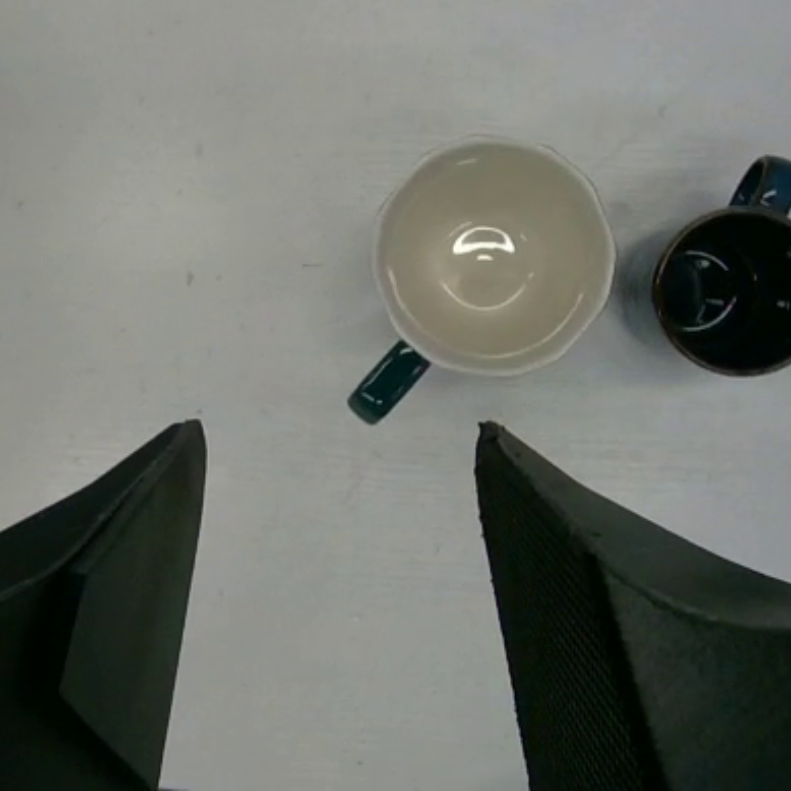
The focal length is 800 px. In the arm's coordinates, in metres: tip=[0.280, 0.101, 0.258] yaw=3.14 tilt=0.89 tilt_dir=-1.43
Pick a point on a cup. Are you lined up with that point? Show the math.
Cup: at (491, 293)
Going straight down, the gripper lands at: (407, 367)
Error right in the picture ≈ 0.030 m
Error up in the picture ≈ 0.029 m
Picture right, in the arm's axes = (cos(yaw), sin(yaw)) = (cos(3.14), sin(3.14)) = (-1.000, 0.002)
Picture up, in the arm's axes = (-sin(yaw), cos(yaw)) = (-0.002, -1.000)
Move = error right * picture right + error up * picture up = 0.030 * (-1.000, 0.002) + 0.029 * (-0.002, -1.000) = (-0.030, -0.029) m
New position = tip + move = (0.280, 0.101) + (-0.030, -0.029) = (0.250, 0.072) m
Distance to move = sqrt((-0.030)^2 + (-0.029)^2) = 0.042 m
Lined up (within 0.02 m)? 0.042 >= 0.02, so no
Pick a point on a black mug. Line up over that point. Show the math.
Black mug: at (739, 287)
Going straight down, the gripper lands at: (407, 367)
Error right in the picture ≈ 0.138 m
Error up in the picture ≈ 0.031 m
Picture right, in the arm's axes = (cos(yaw), sin(yaw)) = (cos(3.14), sin(3.14)) = (-1.000, 0.002)
Picture up, in the arm's axes = (-sin(yaw), cos(yaw)) = (-0.002, -1.000)
Move = error right * picture right + error up * picture up = 0.138 * (-1.000, 0.002) + 0.031 * (-0.002, -1.000) = (-0.138, -0.031) m
New position = tip + move = (0.280, 0.101) + (-0.138, -0.031) = (0.142, 0.070) m
Distance to move = sqrt((-0.138)^2 + (-0.031)^2) = 0.141 m
Lined up before the move (within 0.02 m)? 0.141 >= 0.02, so no
